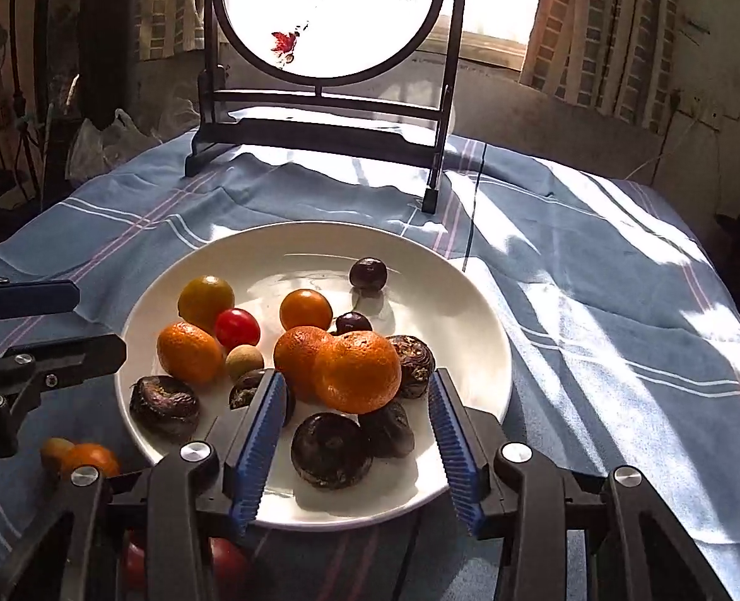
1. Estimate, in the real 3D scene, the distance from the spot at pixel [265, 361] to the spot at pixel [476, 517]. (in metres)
It's about 0.207 meters.
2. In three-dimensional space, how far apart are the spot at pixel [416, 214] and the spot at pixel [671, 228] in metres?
That's roughly 0.442 meters.
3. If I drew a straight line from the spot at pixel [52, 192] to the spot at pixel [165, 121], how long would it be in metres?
Estimated: 0.808 meters.
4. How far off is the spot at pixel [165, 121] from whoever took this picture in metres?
Close to 1.078 meters.
